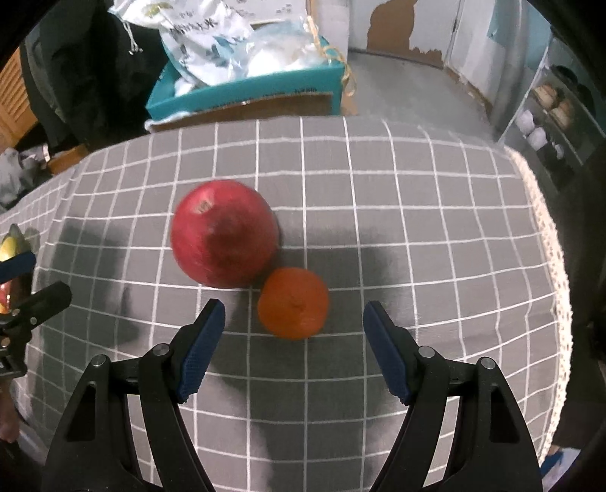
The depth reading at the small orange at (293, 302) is 12.1 cm.
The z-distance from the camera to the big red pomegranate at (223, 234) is 11.7 cm.
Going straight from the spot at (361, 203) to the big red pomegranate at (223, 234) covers 11.6 cm.
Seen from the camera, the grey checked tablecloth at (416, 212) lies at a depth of 17.6 cm.
